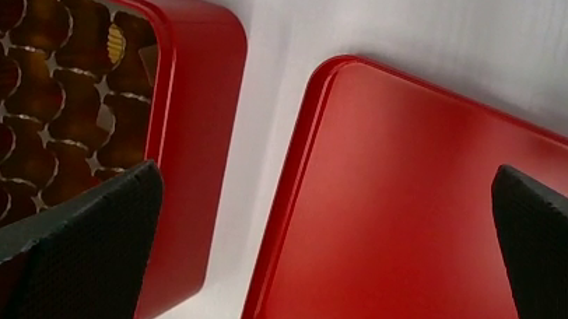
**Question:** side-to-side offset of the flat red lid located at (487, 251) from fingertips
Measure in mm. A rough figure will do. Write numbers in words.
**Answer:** Seventy millimetres to the right.

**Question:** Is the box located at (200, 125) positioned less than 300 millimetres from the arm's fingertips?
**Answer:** Yep.

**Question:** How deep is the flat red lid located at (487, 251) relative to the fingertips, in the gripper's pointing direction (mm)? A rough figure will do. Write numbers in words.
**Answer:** Twenty-five millimetres.

